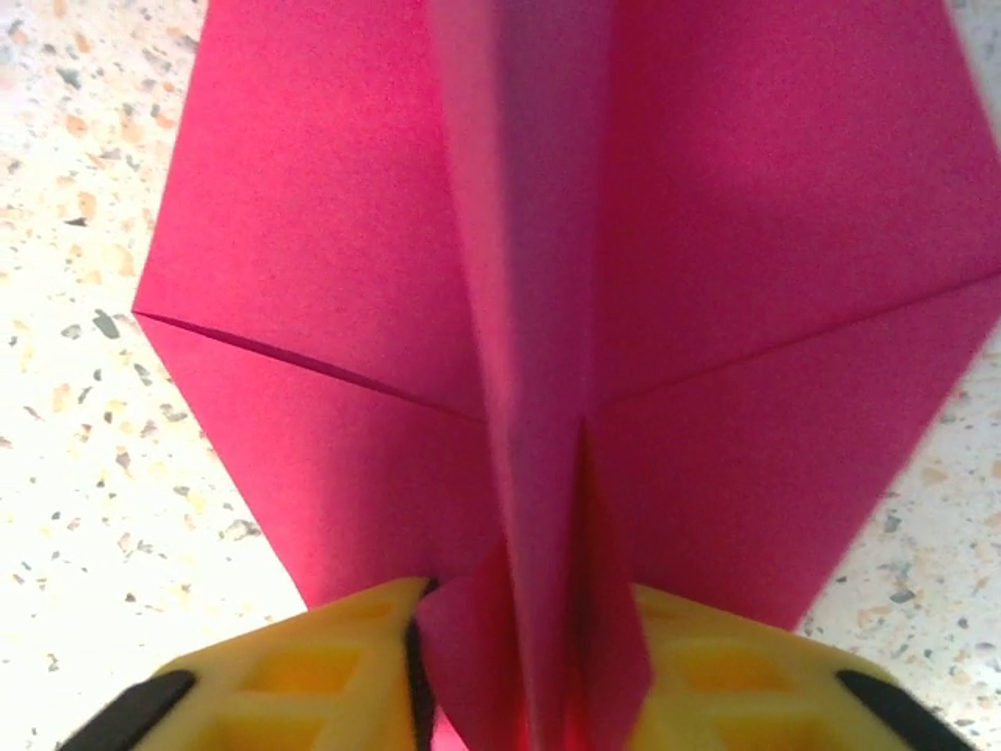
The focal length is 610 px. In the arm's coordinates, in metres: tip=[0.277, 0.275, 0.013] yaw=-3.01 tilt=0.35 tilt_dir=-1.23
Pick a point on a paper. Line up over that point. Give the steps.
Paper: pixel (543, 305)
Spot straight below the gripper: (511, 609)
Gap right in the picture: about 0.005 m
Gap up in the picture: about 0.046 m
Picture right, in the arm's axes = (cos(yaw), sin(yaw)) = (cos(-3.01), sin(-3.01)) = (-0.991, -0.131)
Picture up, in the arm's axes = (-sin(yaw), cos(yaw)) = (0.131, -0.991)
Move = gap right * picture right + gap up * picture up = 0.005 * (-0.991, -0.131) + 0.046 * (0.131, -0.991) = (0.001, -0.046) m
Goal = tip + move = (0.277, 0.275) + (0.001, -0.046) = (0.278, 0.229) m
Distance to move = sqrt(0.001^2 + (-0.046)^2) = 0.046 m
Lined up before the move (within 0.02 m)? 0.046 >= 0.02, so no
